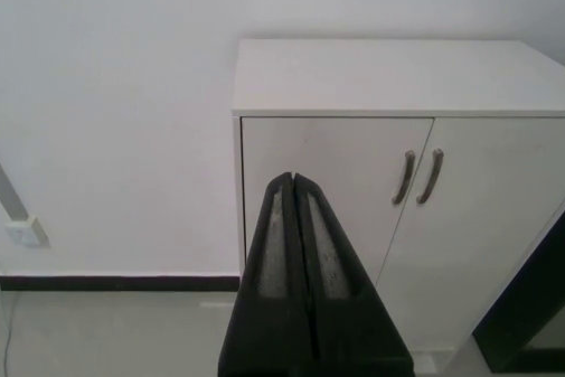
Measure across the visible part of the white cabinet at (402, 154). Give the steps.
Actual span ≈ 59.7 cm
Edges: (240, 43), (534, 245)
Span in the image = sqrt((534 - 240)^2 + (245 - 43)^2) = 357 px
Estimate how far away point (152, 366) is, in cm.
97.6
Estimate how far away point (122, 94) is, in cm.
72.0
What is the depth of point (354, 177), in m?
0.52
